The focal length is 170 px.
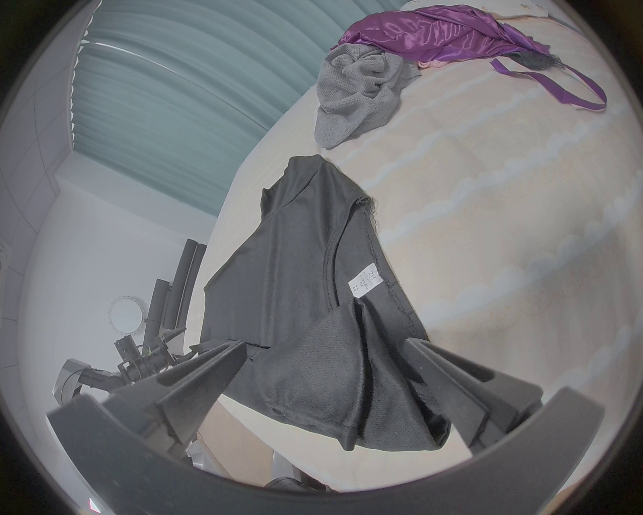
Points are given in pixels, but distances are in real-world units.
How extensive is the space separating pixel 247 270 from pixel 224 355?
11.47 inches

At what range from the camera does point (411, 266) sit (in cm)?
13.1

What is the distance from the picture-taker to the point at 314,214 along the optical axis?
235mm

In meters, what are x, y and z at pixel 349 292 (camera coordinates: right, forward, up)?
(0.028, 0.163, -0.033)

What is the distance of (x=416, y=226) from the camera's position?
137 millimetres

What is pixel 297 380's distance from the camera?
148 millimetres

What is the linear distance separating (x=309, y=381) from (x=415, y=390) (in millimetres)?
93

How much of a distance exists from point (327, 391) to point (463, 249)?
0.158 m

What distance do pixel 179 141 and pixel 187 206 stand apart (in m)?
0.990

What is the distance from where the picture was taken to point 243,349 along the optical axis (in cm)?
8.9

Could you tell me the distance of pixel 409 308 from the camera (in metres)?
0.121

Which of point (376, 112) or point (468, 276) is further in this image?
point (376, 112)

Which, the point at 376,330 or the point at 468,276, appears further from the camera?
the point at 376,330

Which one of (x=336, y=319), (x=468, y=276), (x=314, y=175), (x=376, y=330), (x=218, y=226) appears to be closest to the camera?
(x=468, y=276)

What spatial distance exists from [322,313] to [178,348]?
262.6cm

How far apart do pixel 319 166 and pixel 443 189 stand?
7.61 inches

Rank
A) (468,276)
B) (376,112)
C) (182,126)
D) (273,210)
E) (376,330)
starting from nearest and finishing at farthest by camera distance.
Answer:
(468,276)
(376,330)
(376,112)
(273,210)
(182,126)

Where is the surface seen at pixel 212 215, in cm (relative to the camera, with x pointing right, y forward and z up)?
(-163.4, 231.7, 62.8)

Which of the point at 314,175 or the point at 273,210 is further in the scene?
the point at 273,210

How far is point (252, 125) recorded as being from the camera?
1.237m

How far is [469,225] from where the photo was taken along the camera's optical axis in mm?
105

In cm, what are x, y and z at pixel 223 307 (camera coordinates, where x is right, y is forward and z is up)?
(-24.4, 39.0, -12.4)

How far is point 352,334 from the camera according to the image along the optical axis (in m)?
0.137
